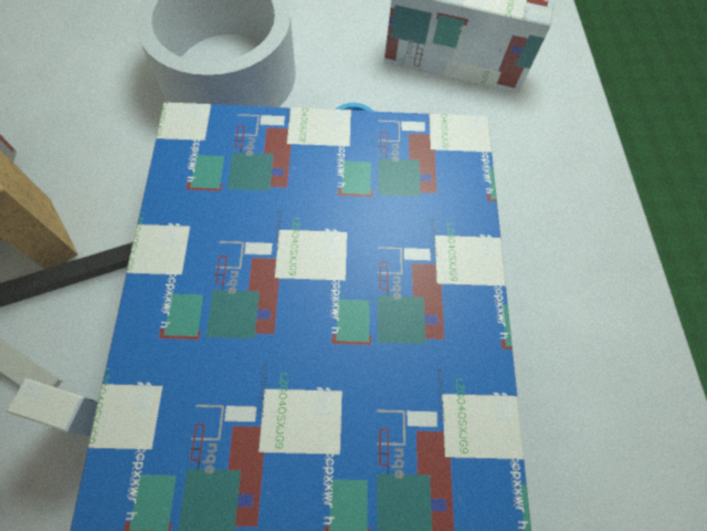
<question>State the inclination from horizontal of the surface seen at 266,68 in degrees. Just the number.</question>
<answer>90</answer>
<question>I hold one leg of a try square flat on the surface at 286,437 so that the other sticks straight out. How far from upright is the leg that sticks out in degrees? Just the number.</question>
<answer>0</answer>
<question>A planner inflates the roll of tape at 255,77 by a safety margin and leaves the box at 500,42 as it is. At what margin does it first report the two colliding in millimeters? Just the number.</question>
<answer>64</answer>
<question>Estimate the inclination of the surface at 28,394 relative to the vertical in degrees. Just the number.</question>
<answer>90</answer>
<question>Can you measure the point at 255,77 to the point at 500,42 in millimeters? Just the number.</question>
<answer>160</answer>
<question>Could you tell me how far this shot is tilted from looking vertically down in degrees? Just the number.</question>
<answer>23</answer>
